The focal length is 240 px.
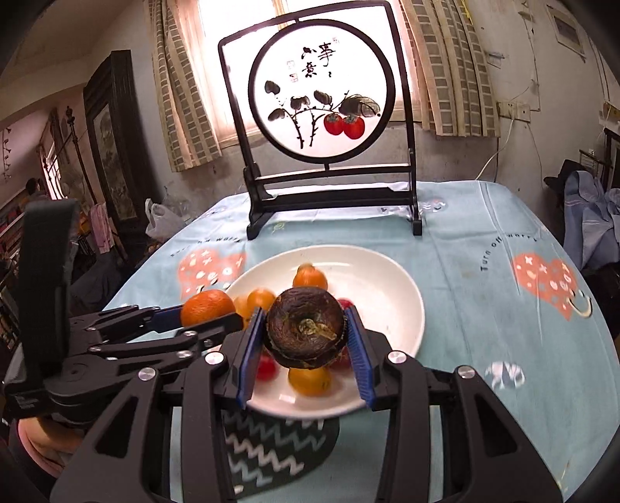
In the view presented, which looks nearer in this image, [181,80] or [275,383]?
[275,383]

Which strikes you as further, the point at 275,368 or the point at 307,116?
the point at 307,116

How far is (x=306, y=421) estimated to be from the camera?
187 millimetres

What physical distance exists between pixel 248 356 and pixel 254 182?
48.0cm

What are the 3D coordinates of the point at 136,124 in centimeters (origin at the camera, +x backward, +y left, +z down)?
(-111.7, 114.8, -86.5)

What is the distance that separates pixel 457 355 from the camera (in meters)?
0.199

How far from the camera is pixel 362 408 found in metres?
0.188

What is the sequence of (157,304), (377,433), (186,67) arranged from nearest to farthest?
(377,433) < (157,304) < (186,67)

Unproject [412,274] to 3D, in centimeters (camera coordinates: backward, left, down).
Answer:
(-32.7, -15.5, 3.2)

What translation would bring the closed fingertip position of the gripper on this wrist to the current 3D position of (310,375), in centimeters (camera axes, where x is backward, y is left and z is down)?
(-6.1, -0.2, 7.2)

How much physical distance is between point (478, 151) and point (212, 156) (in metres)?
1.297

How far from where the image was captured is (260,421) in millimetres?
194

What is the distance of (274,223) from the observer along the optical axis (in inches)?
21.12

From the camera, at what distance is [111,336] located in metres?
0.119

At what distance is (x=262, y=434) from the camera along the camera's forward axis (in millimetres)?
181

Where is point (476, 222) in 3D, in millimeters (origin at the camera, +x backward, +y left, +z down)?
(-374, -327, -59)

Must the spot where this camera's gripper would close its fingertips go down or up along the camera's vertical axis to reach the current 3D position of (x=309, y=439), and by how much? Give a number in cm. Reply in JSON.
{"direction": "down", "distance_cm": 13.8}

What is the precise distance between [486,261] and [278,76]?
0.500 m

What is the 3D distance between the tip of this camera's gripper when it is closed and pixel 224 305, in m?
0.070

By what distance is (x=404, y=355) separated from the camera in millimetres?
77

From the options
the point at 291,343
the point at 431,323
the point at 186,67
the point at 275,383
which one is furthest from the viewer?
the point at 186,67

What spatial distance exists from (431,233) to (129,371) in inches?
17.58

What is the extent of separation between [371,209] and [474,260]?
0.875 ft

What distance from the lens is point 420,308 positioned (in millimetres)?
232

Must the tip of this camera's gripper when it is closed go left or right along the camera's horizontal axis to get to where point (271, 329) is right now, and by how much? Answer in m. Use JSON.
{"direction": "left", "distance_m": 0.018}

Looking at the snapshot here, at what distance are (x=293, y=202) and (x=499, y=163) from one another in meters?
0.975

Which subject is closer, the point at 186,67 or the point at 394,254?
the point at 394,254
